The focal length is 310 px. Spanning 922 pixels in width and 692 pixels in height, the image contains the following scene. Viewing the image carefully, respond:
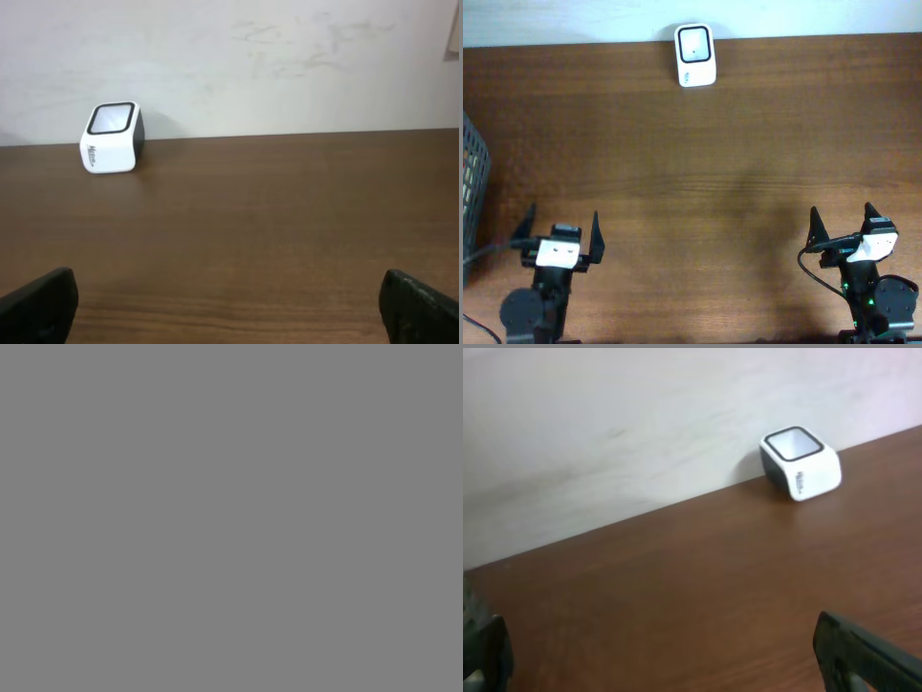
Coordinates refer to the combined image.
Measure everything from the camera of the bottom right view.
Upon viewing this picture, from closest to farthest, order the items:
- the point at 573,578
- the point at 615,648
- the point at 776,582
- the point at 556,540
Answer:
the point at 615,648, the point at 776,582, the point at 573,578, the point at 556,540

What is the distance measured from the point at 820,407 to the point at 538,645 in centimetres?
62.4

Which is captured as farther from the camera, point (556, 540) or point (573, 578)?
point (556, 540)

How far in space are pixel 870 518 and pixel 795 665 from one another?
257 millimetres

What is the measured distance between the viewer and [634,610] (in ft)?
1.346

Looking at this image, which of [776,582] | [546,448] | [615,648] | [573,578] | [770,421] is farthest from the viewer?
[770,421]

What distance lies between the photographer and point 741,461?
63.4 centimetres

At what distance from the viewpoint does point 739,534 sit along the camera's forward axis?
1.642ft

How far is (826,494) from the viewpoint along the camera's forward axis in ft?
1.744

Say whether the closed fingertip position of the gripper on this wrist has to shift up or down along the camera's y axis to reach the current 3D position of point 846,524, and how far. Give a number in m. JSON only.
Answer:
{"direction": "up", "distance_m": 0.028}

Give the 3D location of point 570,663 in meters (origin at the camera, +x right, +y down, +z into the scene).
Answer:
(-0.146, 0.172, 0.357)

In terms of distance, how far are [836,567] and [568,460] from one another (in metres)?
0.481

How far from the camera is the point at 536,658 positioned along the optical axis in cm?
37.5

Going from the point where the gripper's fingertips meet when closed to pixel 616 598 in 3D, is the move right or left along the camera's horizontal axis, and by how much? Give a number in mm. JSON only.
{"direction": "left", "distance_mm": 100}

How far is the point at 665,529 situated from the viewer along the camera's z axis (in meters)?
0.572

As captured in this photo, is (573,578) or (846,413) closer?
(573,578)

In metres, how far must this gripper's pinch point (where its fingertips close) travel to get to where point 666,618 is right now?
0.304

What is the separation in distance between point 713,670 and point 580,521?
443 mm

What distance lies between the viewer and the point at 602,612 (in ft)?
1.376

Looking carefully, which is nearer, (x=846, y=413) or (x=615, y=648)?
(x=615, y=648)

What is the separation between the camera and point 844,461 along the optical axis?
61.6cm

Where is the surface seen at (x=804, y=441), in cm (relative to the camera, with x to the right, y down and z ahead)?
(18.9, -13.2, 54.5)

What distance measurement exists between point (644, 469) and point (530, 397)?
23.8 centimetres

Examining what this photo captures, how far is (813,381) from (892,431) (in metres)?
0.211

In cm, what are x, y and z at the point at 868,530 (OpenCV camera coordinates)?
(23.3, 1.3, 43.3)

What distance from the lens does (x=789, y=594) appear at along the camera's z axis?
372 mm

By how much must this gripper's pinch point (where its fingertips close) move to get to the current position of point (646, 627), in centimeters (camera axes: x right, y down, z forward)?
(-4.8, 9.9, 28.4)
